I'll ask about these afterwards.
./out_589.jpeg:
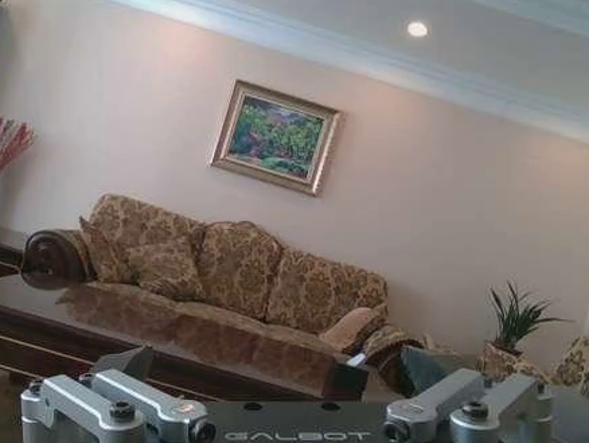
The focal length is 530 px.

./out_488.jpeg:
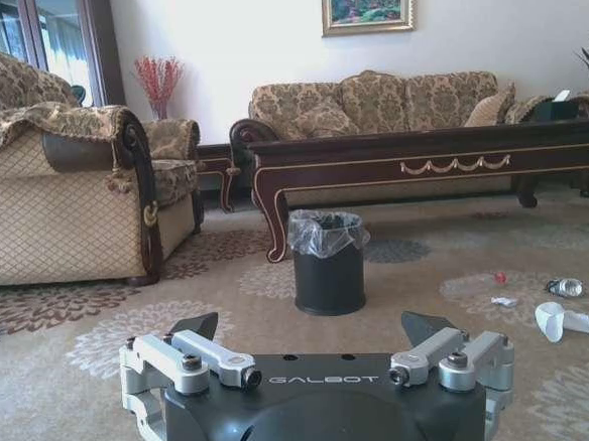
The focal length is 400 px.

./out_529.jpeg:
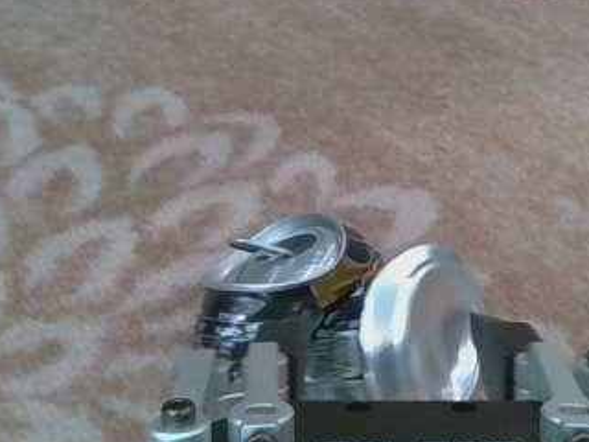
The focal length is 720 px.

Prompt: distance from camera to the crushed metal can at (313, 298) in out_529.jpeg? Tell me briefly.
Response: Somewhere near 0.7 feet.

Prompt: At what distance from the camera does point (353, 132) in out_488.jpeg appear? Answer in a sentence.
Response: I'd say 10.2 feet.

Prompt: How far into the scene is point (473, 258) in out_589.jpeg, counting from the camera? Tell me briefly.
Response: Somewhere near 13.0 feet.

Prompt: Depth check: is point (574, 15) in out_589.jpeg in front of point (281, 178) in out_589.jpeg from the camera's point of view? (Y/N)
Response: Y

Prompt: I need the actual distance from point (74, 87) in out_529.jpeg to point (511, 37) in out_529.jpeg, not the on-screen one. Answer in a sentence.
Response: It comes to 1.1 feet.

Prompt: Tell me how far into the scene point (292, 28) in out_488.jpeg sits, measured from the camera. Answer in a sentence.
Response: That's 11.4 feet.

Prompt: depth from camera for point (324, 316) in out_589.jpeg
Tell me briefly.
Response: Looks like 11.4 feet.

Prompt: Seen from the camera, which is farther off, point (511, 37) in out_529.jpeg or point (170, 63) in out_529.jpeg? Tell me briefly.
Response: point (511, 37) in out_529.jpeg

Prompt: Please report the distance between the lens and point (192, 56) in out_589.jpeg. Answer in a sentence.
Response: The depth is 12.4 feet.

